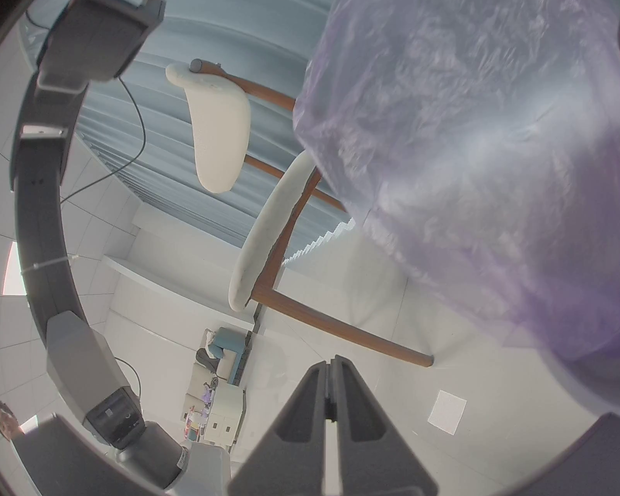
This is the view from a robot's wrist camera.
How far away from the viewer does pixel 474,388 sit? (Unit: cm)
24.1
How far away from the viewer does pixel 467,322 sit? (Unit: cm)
32.7
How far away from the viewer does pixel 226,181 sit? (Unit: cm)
67.6
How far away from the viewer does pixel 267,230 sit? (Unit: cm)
29.2
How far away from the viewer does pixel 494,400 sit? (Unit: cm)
19.5
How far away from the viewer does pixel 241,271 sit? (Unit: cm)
27.8
